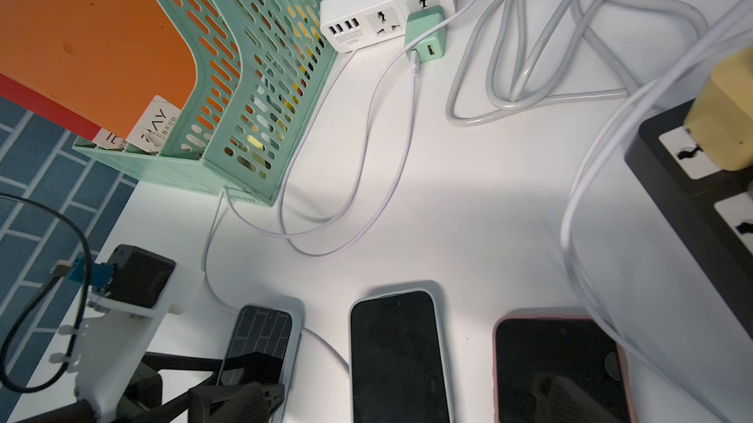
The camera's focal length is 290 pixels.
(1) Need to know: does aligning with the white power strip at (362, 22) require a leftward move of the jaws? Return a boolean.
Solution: true
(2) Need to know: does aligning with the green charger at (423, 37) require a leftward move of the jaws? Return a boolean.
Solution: false
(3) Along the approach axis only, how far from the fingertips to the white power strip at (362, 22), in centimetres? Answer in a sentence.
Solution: For the fingertips to be even with the white power strip at (362, 22), the arm must advance 35.3 centimetres.
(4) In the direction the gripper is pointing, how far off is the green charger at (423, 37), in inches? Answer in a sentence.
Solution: The fingertips would come level with the green charger at (423, 37) after a forward move of 12.1 inches.
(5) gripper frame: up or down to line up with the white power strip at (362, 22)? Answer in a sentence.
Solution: For pointing at the white power strip at (362, 22), the required vertical shift in the gripper frame is up.
